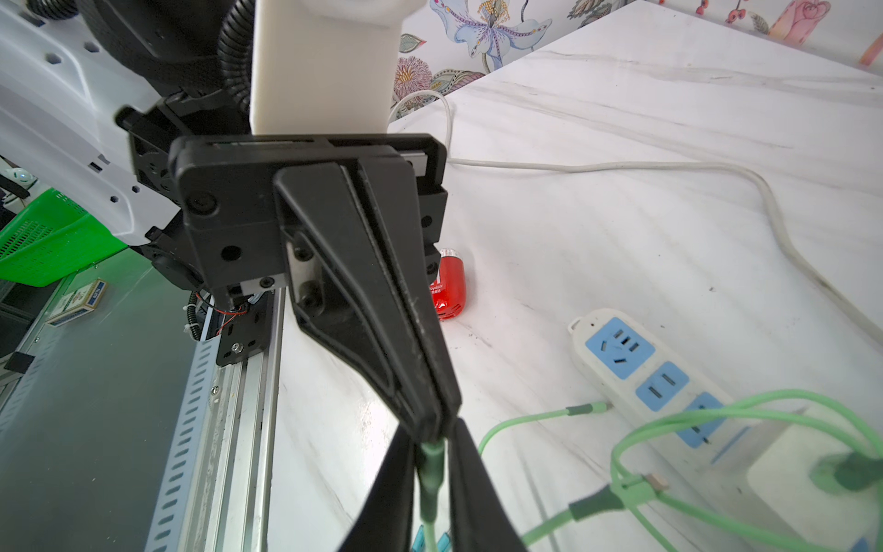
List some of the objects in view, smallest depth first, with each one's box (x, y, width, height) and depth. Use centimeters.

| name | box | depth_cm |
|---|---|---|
| white power adapter | [568, 309, 311, 241] | 13.4 |
| white power strip | [569, 309, 180, 172] | 21.2 |
| small cardboard box | [46, 279, 61, 48] | 56.7 |

